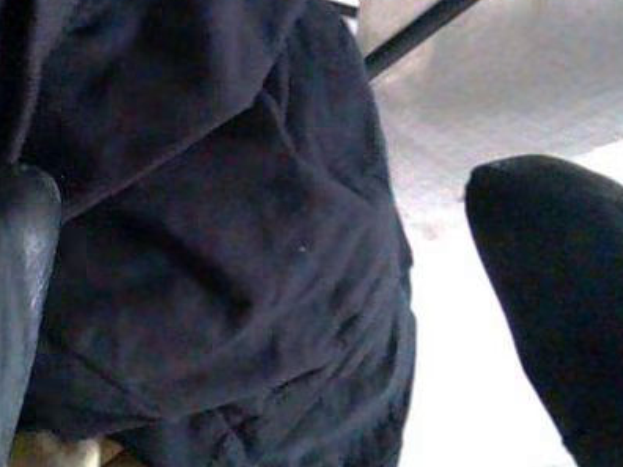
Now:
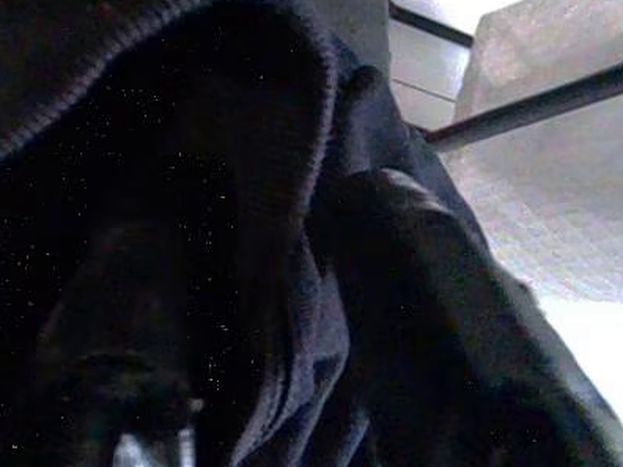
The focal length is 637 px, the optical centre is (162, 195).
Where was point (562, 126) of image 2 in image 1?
[442, 52]
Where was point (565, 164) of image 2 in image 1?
[451, 82]
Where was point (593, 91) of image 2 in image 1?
[455, 6]
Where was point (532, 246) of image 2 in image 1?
[441, 158]
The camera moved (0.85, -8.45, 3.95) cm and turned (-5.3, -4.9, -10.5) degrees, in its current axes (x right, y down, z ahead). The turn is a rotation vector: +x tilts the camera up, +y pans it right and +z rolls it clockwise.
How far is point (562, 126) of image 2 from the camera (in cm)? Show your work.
Same point in image 1: (442, 52)
Lens distortion: small
With the camera's turn undone = (442, 52) rotated by (5.3, 4.9, 10.5) degrees = (546, 44)
Parallax in y = 44 - 126 = -82 px
Pixels from centre = 44 - 195 = -151 px
Depth = (focal length × move down - pixels from centre × move ahead) / parallax = (637 × (-8.45) - (-151) × 3.95) / (-82) = (-5382.65 - (-596.45)) / (-82) = -4786.2 / (-82) = 58.4 cm
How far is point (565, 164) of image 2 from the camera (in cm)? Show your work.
Same point in image 1: (451, 82)
Lens distortion: small
With the camera's turn undone = (451, 82) rotated by (5.3, 4.9, 10.5) degrees = (548, 77)
Parallax in y = 77 - 164 = -87 px
Pixels from centre = 77 - 195 = -118 px
Depth = (focal length × move down - pixels from centre × move ahead) / parallax = (637 × (-8.45) - (-118) × 3.95) / (-87) = (-5382.65 - (-466.1)) / (-87) = -4916.55 / (-87) = 56.5 cm
